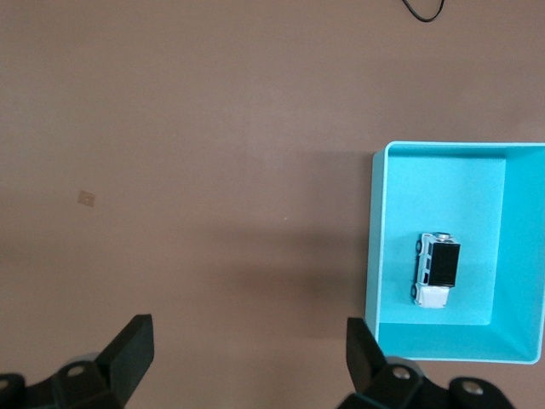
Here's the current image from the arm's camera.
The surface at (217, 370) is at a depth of 60 cm.
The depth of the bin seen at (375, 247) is 51 cm.
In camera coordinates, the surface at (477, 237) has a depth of 56 cm.
